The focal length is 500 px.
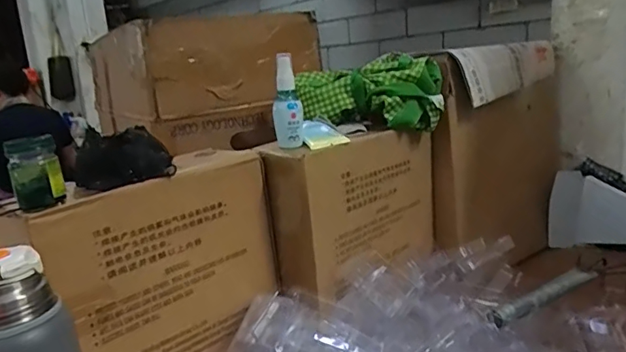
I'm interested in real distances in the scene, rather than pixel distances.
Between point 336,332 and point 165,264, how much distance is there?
229 mm

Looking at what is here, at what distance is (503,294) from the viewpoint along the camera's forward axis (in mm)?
683

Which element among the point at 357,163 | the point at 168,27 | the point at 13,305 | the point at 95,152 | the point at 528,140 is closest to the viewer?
the point at 13,305

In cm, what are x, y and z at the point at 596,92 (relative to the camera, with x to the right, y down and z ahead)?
(53.0, -15.6, 94.1)

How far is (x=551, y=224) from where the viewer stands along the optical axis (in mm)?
974

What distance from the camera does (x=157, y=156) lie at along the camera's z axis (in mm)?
560

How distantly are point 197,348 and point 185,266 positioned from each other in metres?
0.11

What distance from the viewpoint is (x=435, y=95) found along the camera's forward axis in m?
0.73

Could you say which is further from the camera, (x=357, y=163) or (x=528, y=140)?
(x=528, y=140)

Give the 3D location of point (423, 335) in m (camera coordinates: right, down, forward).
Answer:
(0.143, 0.206, 0.651)

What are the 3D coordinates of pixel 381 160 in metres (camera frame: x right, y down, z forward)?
(0.098, -0.022, 0.713)

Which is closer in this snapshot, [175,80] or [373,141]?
[373,141]

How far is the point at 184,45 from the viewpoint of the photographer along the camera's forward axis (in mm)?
794

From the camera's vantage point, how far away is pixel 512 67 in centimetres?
83.1

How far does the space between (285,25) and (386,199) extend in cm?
35.6

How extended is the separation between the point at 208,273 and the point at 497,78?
536 millimetres

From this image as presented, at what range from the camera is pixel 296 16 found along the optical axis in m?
0.88

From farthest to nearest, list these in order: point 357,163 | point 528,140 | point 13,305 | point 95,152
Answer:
point 528,140 > point 357,163 > point 95,152 > point 13,305

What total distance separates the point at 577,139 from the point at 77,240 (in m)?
0.92

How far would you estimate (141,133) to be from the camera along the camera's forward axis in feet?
1.82

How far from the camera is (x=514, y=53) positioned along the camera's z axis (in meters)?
0.84

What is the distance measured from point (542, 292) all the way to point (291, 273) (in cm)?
33.2
